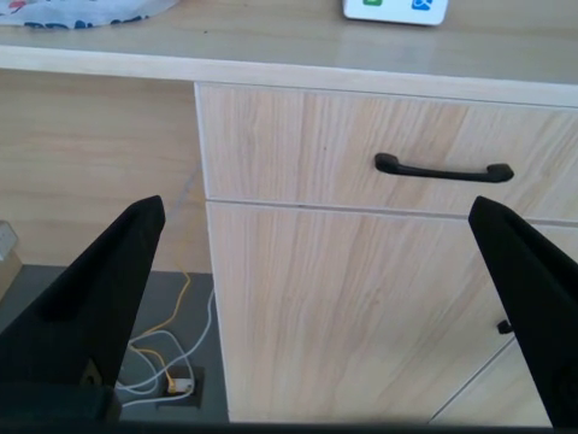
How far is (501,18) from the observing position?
0.407m

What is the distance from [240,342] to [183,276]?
0.747 metres

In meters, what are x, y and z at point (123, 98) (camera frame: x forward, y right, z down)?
(0.890, -0.361, -0.259)

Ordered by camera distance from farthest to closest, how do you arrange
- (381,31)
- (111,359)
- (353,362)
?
(353,362) → (381,31) → (111,359)

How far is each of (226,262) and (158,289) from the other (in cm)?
90.0

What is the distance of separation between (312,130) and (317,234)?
0.426 ft

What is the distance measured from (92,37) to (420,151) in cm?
28.4

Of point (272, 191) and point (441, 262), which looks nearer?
point (272, 191)

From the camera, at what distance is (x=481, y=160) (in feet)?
1.162

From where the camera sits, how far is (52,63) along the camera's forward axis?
30.2cm

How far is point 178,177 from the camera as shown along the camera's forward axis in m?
1.048

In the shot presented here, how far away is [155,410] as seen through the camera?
105.4 centimetres

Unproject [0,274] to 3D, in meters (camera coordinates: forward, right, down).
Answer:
(1.221, -0.871, 0.174)

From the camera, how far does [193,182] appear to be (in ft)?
3.447

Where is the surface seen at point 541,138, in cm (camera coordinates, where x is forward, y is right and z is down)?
(33.5, 21.1, -6.6)

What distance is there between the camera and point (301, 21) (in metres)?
0.366

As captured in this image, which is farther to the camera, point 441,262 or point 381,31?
point 441,262

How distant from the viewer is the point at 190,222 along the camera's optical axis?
116.6 centimetres

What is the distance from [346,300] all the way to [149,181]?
722mm

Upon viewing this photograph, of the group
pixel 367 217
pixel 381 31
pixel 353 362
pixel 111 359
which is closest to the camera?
pixel 111 359

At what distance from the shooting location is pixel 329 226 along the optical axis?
1.379 feet

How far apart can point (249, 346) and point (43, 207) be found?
33.81 inches

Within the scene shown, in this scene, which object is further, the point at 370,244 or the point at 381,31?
the point at 370,244
